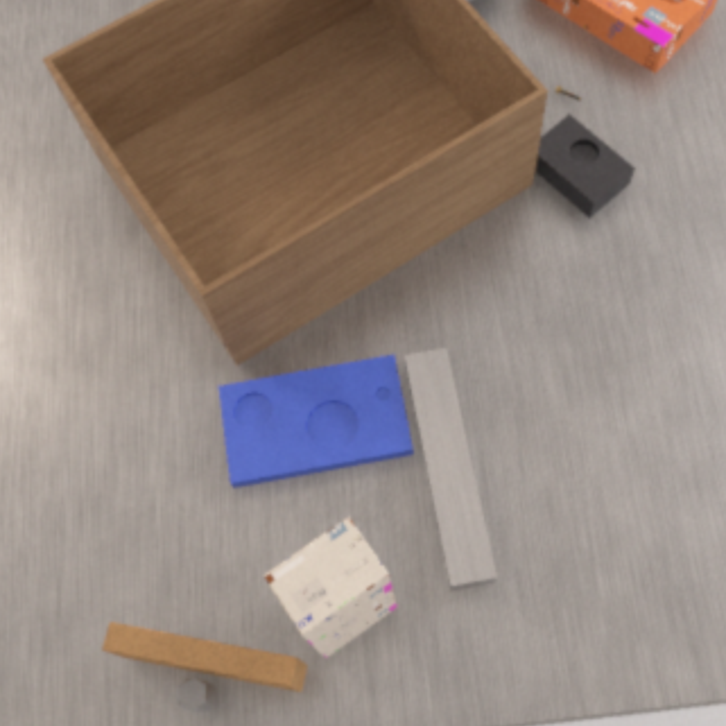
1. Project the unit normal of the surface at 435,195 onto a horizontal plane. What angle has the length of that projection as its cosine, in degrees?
Roughly 0°.
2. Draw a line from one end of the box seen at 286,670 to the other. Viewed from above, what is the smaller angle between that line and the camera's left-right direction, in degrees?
Roughly 12°.
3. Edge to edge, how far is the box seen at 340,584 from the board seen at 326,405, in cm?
Roughly 6.2 centimeters.
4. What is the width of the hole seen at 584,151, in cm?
Roughly 2.2 centimeters.
